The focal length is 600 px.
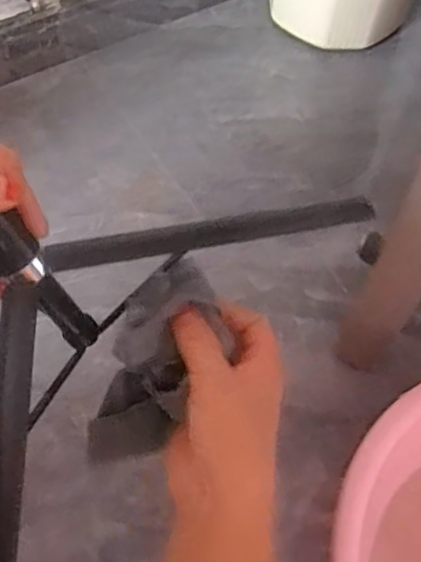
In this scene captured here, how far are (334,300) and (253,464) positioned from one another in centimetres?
40.6

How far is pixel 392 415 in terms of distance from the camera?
50.9cm

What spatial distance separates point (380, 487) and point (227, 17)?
0.756 meters

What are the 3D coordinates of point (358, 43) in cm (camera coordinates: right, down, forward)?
(22.3, -36.3, 92.0)

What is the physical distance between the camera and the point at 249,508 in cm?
29.9

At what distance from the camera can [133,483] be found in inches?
23.09

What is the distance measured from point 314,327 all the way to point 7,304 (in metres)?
0.419

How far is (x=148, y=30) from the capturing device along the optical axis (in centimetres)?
92.4

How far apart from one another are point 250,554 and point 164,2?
2.822 ft

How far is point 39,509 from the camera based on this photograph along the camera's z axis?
22.56 inches

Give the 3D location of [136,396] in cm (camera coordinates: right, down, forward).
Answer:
(-4.7, 7.2, 37.7)

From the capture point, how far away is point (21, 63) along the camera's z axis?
2.790 feet

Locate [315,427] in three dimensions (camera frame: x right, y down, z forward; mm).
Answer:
(102, 144, 619)

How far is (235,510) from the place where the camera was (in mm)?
300

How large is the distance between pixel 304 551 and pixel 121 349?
32.7 cm

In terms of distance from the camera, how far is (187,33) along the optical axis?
0.952m

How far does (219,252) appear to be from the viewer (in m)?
0.696
